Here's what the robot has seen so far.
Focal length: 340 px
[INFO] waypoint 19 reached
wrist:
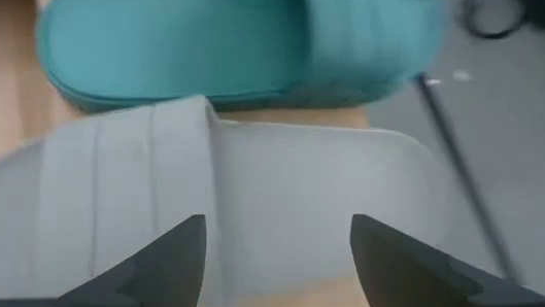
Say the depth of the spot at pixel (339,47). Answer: 18.6 centimeters
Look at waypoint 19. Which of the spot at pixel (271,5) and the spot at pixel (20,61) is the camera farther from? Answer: the spot at pixel (20,61)
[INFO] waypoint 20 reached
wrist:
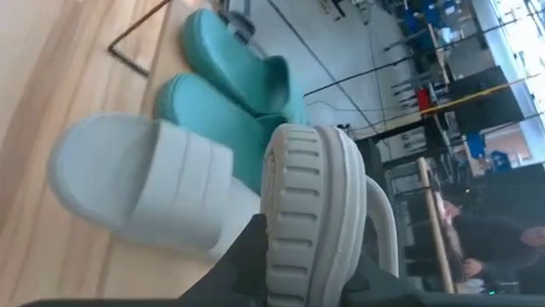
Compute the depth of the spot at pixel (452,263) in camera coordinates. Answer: 239.4 centimeters
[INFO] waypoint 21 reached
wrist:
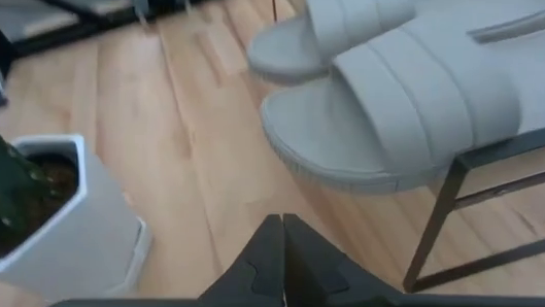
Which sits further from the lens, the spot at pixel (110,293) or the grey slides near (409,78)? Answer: the spot at pixel (110,293)
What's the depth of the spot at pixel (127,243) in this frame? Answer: 32.7 centimeters
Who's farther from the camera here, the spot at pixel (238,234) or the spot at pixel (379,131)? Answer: the spot at pixel (238,234)
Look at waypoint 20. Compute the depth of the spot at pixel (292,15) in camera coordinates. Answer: 370.0 centimeters
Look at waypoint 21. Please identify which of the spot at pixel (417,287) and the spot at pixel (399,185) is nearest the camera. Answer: the spot at pixel (399,185)
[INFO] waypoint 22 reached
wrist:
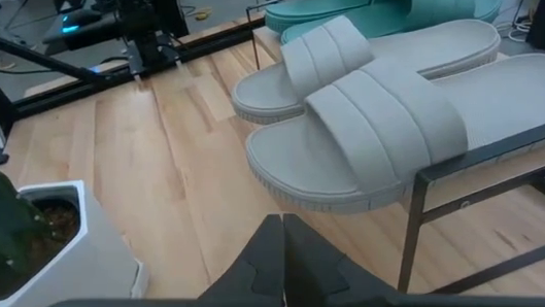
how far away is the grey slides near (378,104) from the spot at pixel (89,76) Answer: 77.7 centimeters
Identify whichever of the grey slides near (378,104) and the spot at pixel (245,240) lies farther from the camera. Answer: the spot at pixel (245,240)
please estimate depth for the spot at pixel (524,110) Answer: 24.1 centimeters
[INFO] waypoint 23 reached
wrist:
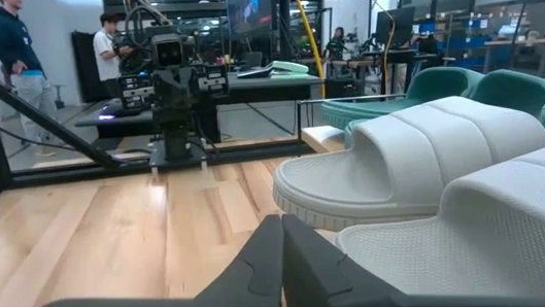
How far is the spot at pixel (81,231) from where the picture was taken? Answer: 48.6 centimeters
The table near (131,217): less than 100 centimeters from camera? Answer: yes
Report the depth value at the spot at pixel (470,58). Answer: 519.9 centimeters
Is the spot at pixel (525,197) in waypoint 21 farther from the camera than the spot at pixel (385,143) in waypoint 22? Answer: yes
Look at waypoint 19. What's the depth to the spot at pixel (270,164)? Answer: 17.9 centimeters
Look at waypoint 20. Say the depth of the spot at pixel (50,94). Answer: 38.1 centimeters
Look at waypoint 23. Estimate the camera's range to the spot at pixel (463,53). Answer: 521.9 centimeters
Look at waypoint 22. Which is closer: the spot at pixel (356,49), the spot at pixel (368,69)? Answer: the spot at pixel (368,69)
